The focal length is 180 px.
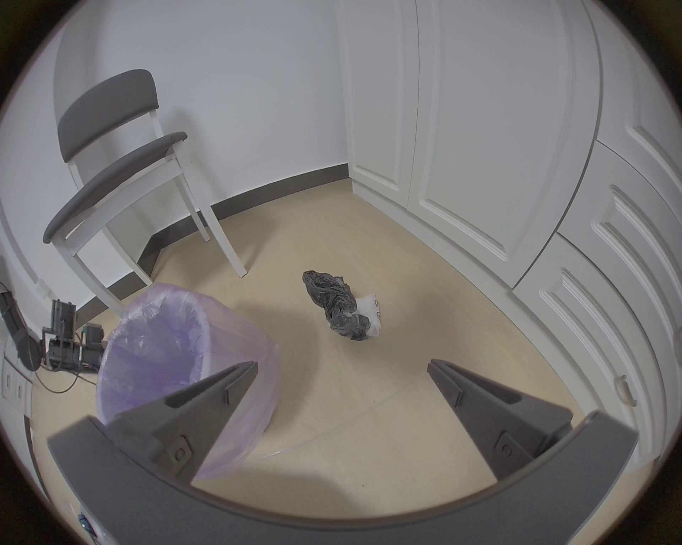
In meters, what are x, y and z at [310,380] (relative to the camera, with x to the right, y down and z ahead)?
(-0.060, 0.217, 0.339)

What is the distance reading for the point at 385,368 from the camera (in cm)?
34.6

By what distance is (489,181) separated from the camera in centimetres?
29.9

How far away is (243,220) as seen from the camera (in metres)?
0.810

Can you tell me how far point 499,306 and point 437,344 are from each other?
22.6 cm

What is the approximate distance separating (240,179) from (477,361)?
3.684ft

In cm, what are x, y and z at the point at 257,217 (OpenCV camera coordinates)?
(-39.3, -26.5, 80.9)

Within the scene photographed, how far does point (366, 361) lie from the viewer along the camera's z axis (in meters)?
0.358

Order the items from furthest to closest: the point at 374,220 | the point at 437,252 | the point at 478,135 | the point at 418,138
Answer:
the point at 374,220, the point at 437,252, the point at 418,138, the point at 478,135

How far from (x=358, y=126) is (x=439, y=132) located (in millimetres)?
374

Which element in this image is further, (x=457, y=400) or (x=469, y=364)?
(x=469, y=364)

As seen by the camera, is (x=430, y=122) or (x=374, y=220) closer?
(x=430, y=122)

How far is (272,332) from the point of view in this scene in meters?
0.416

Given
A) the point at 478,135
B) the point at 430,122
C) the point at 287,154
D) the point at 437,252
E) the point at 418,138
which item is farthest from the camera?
the point at 287,154

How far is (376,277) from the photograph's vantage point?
51.1 centimetres

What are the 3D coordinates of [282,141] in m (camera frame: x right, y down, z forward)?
(-0.280, -0.636, 0.750)

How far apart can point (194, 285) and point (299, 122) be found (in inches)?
33.38

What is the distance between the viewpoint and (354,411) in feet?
0.960

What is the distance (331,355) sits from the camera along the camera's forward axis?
1.224 ft

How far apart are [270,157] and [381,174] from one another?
0.555 meters

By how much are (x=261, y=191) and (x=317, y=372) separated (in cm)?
88.7

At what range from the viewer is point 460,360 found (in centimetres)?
33.2

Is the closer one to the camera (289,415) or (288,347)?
(289,415)
